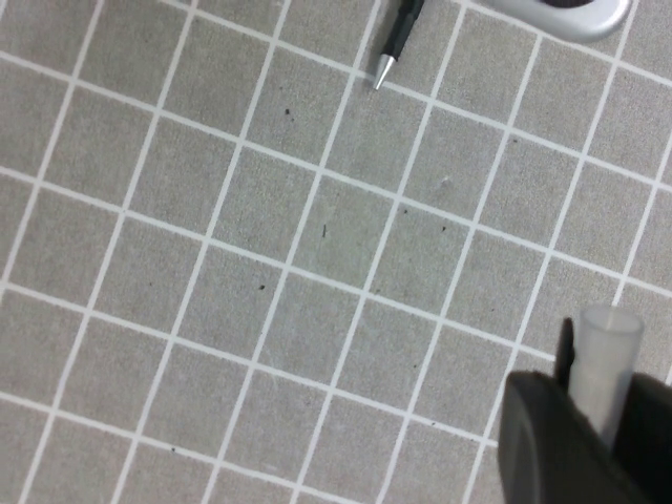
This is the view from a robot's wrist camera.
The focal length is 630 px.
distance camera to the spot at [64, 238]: 27.9 cm
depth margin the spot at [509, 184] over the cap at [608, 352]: 20.1 cm
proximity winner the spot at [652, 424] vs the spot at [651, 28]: the spot at [652, 424]
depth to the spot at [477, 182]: 29.5 cm
